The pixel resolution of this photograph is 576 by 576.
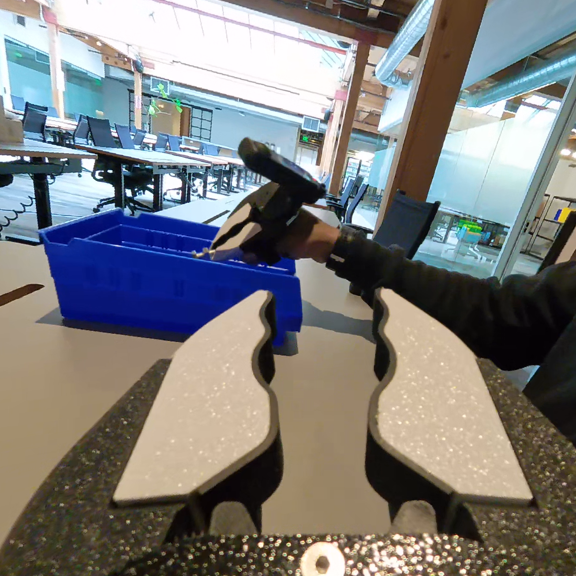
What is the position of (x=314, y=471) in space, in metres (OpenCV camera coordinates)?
(0.023, 0.152, 0.274)

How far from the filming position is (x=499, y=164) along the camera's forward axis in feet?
10.88

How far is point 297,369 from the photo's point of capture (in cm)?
42.2

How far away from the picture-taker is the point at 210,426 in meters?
0.07

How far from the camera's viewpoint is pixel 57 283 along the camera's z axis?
0.43m

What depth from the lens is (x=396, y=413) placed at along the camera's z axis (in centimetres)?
7.4

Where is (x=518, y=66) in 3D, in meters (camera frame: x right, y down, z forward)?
(2.601, -2.436, 3.990)

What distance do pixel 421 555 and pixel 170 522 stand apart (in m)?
0.04

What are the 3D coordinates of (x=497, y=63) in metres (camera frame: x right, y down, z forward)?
(2.192, -2.277, 3.717)

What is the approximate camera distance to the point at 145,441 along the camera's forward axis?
72 mm

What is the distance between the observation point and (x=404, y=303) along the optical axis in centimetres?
11.6

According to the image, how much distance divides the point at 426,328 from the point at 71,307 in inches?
17.78

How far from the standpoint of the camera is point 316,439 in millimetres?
311

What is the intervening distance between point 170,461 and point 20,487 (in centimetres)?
24.2

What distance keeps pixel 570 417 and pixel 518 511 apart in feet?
1.15

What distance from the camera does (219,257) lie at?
0.53 metres

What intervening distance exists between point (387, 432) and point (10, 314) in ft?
1.64
